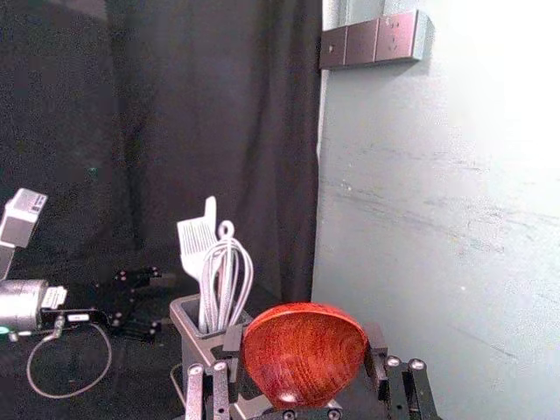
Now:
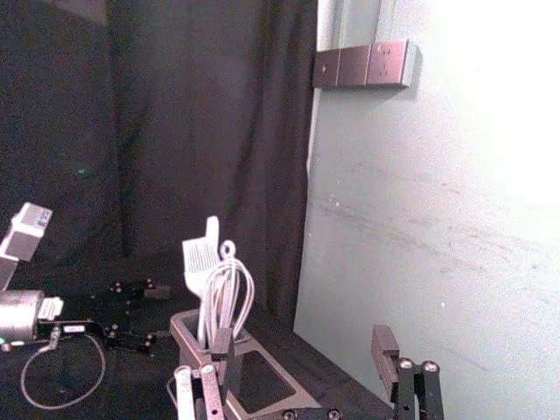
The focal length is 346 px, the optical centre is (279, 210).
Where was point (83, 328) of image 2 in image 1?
[87, 317]
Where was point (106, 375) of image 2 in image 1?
[112, 364]
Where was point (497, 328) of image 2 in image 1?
[521, 311]
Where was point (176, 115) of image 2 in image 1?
[181, 104]
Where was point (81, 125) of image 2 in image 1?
[87, 118]
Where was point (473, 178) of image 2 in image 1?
[491, 152]
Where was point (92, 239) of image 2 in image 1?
[104, 232]
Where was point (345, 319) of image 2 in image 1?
[361, 307]
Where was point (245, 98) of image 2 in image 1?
[250, 84]
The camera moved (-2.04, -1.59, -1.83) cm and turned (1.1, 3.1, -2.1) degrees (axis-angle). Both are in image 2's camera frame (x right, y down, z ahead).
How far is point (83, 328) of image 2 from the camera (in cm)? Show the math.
In image 1: (87, 317)
Lens distortion: small
With the camera's turn undone = (87, 317) rotated by (-1.1, -3.1, 2.1) degrees = (56, 320)
Parallax in x = 56 - 83 = -27 px
Pixels from centre = 56 - 279 = -223 px
Depth = (focal length · move right - pixels from centre · move ahead) / parallax = (346 · (-2.04) - (-223) · (-1.83)) / (-27) = (-705.84 - 408.09) / (-27) = -1113.93 / (-27) = 41.3 cm
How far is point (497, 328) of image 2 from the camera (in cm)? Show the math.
In image 1: (521, 311)
Lens distortion: small
With the camera's turn undone = (521, 311) rotated by (-1.1, -3.1, 2.1) degrees = (492, 323)
Parallax in x = 492 - 497 = -5 px, too small to triangulate
Depth ≈ 64.4 cm
